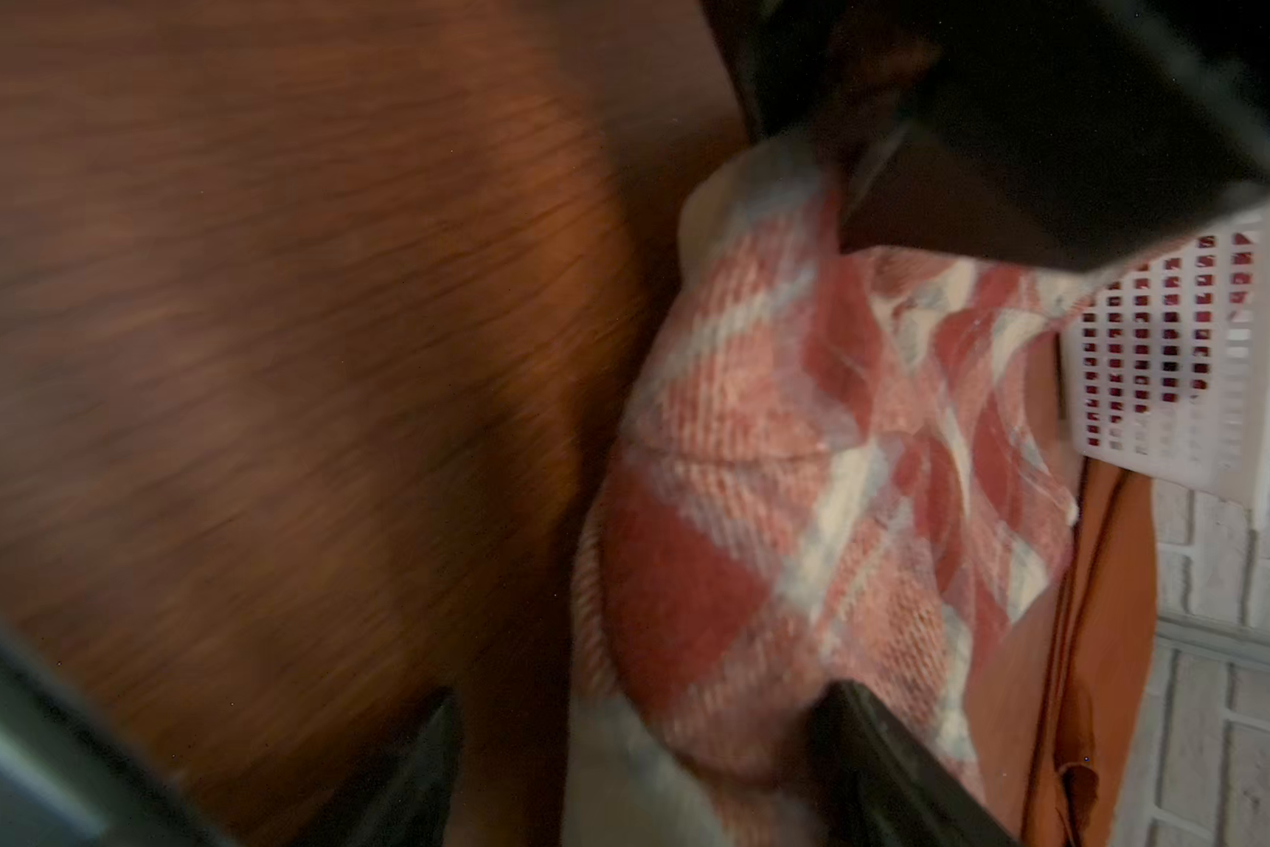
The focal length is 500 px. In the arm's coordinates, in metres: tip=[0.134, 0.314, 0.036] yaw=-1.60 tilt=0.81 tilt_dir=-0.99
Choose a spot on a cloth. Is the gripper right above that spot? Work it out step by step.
Cloth: pixel (830, 527)
Going straight down, the gripper lands at: (663, 722)
Offset right in the picture ≈ 0.021 m
Offset up in the picture ≈ 0.037 m
Picture right, in the arm's axes = (cos(yaw), sin(yaw)) = (cos(-1.60), sin(-1.60)) = (-0.029, -1.000)
Picture up, in the arm's axes = (-sin(yaw), cos(yaw)) = (1.000, -0.029)
Move = offset right * picture right + offset up * picture up = 0.021 * (-0.029, -1.000) + 0.037 * (1.000, -0.029) = (0.036, -0.022) m
Target = tip + move = (0.134, 0.314) + (0.036, -0.022) = (0.170, 0.292) m
Length of the move = sqrt(0.036^2 + (-0.022)^2) = 0.042 m
Lined up (within 0.02 m)? 0.042 >= 0.02, so no
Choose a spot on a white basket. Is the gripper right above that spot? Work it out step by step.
White basket: pixel (1174, 348)
Going straight down, the gripper lands at: (663, 722)
Offset right in the picture ≈ 0.428 m
Offset up in the picture ≈ 0.104 m
Picture right, in the arm's axes = (cos(yaw), sin(yaw)) = (cos(-1.60), sin(-1.60)) = (-0.029, -1.000)
Picture up, in the arm's axes = (-sin(yaw), cos(yaw)) = (1.000, -0.029)
Move = offset right * picture right + offset up * picture up = 0.428 * (-0.029, -1.000) + 0.104 * (1.000, -0.029) = (0.092, -0.431) m
Target = tip + move = (0.134, 0.314) + (0.092, -0.431) = (0.226, -0.117) m
Length of the move = sqrt(0.092^2 + (-0.431)^2) = 0.441 m
Lined up (within 0.02 m)? 0.441 >= 0.02, so no
